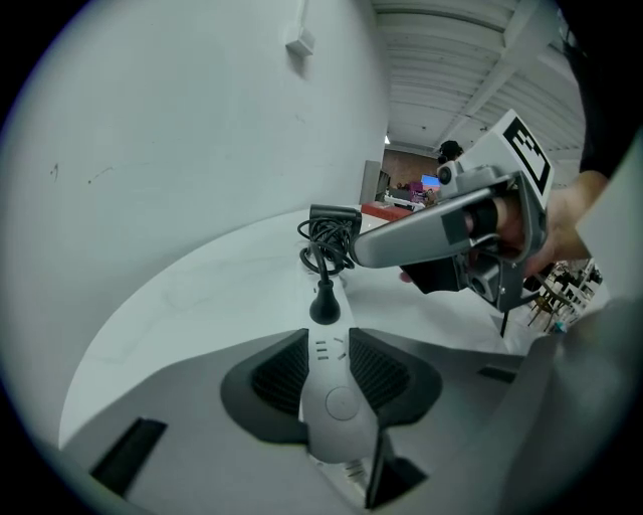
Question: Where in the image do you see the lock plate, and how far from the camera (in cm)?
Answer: not in frame

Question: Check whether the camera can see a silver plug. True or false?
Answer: false

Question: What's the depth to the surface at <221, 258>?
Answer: about 24.7 cm

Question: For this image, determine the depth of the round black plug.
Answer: about 13.1 cm

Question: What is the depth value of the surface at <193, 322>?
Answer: about 13.5 cm

